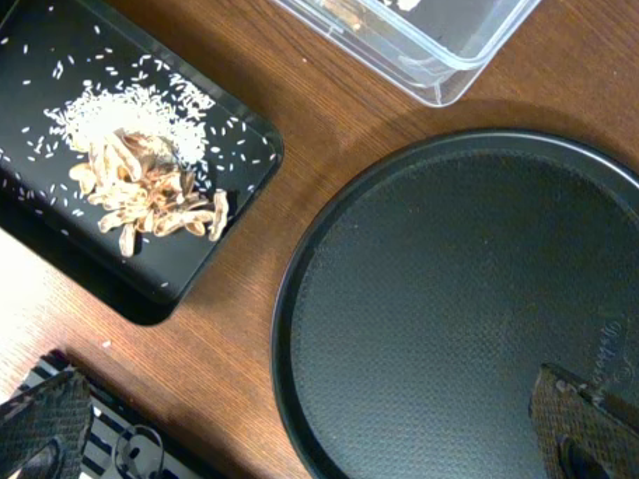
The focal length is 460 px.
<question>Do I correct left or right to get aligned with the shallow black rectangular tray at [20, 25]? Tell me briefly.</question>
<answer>Left, as far as I can tell.</answer>
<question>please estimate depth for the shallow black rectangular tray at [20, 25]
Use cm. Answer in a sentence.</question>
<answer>It's 37.3 cm away.</answer>
